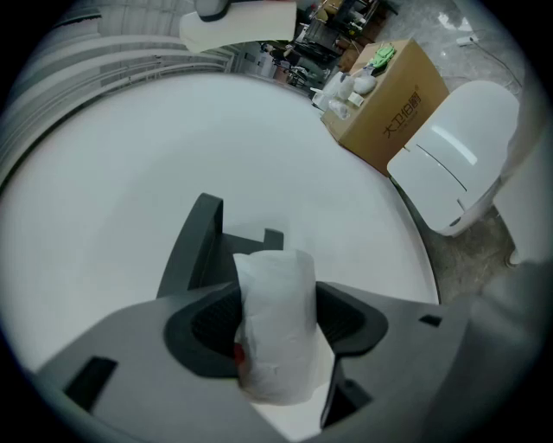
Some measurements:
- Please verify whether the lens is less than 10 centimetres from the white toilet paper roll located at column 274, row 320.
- Yes
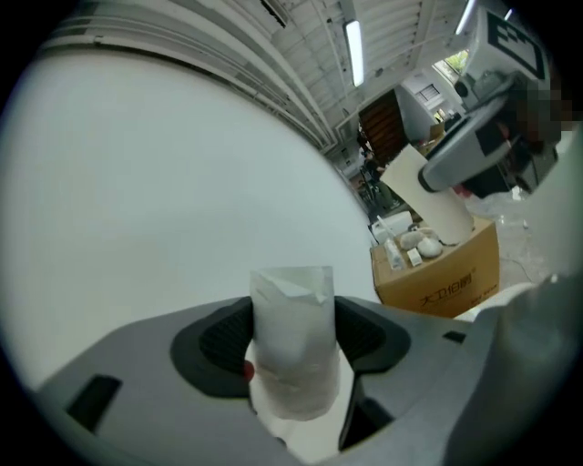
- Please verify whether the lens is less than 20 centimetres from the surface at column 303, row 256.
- No
